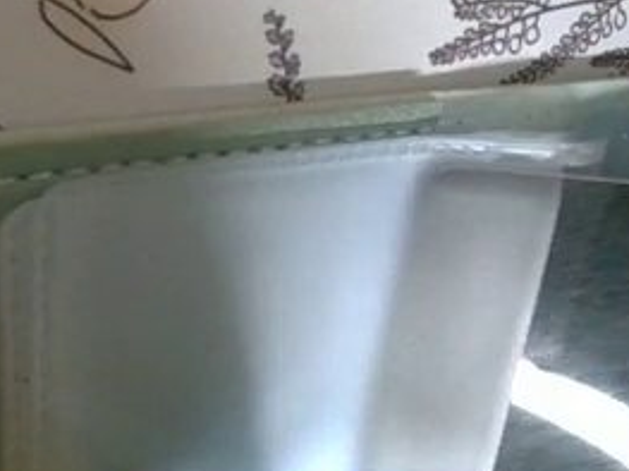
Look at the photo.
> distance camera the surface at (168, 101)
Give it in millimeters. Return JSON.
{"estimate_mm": 80}
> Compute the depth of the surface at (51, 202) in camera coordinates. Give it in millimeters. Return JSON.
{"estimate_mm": 77}
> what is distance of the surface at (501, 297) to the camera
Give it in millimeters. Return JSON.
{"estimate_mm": 108}
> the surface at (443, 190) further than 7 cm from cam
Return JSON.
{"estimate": true}
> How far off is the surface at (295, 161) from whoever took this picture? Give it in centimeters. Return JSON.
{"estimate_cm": 9}
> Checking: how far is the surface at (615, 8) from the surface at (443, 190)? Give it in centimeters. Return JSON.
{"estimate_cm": 3}
